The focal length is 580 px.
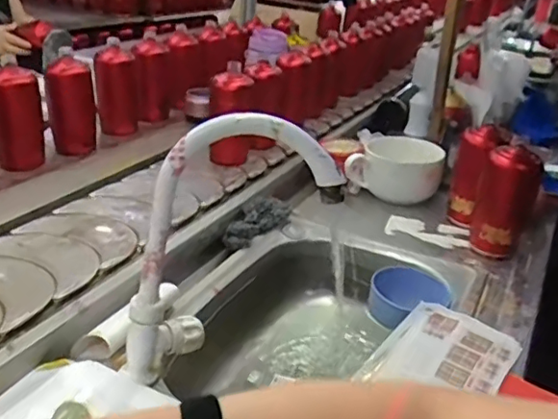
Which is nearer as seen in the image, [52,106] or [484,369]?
[484,369]

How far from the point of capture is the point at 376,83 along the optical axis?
5.877 feet

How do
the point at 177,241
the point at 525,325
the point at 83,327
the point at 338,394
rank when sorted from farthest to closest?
the point at 177,241, the point at 525,325, the point at 83,327, the point at 338,394

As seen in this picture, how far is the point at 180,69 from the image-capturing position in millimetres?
1359

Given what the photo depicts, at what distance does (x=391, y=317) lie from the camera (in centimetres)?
78.8

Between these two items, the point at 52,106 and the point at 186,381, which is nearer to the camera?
the point at 186,381

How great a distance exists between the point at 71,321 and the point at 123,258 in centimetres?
14.9

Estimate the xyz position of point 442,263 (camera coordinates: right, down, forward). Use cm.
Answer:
(24.8, 8.3, 88.1)

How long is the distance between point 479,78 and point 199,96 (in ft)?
2.622

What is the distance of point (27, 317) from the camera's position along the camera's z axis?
25.93 inches

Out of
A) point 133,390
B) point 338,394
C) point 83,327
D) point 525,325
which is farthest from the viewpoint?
point 525,325

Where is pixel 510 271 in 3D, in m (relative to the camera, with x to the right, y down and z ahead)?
(0.354, 0.095, 0.885)

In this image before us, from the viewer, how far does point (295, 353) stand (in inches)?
28.95

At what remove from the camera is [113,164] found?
106.4cm

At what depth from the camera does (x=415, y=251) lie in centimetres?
93.1

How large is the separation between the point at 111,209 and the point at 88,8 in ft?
6.287

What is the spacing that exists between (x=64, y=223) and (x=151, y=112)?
0.493m

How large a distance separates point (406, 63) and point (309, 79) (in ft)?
2.437

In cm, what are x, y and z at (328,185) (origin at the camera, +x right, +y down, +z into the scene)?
(4.8, -2.3, 55.5)

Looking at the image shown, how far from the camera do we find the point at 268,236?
0.912 metres

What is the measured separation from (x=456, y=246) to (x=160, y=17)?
1843 mm

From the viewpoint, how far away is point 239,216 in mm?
928

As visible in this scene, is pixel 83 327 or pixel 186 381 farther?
pixel 186 381
